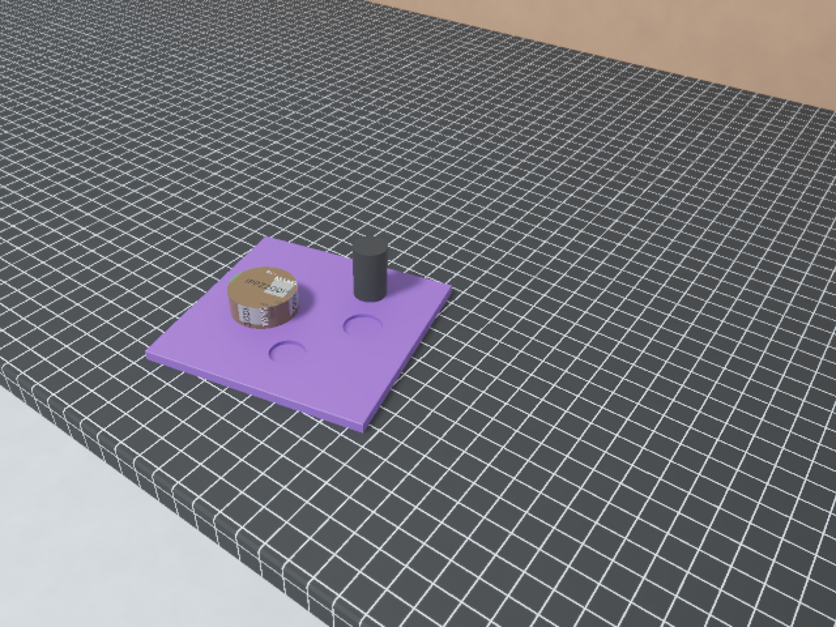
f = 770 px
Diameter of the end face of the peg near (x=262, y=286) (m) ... 0.055 meters
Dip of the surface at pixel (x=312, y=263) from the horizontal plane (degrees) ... 0 deg
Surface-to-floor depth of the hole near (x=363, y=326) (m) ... 0.003 meters
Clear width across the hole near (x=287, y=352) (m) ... 0.028 meters
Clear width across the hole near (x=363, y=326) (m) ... 0.031 meters
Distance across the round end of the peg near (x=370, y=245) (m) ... 0.028 meters
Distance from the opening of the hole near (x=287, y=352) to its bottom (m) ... 0.004 meters
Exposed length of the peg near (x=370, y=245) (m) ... 0.045 meters
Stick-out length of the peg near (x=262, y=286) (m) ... 0.020 meters
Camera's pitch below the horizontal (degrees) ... 38 deg
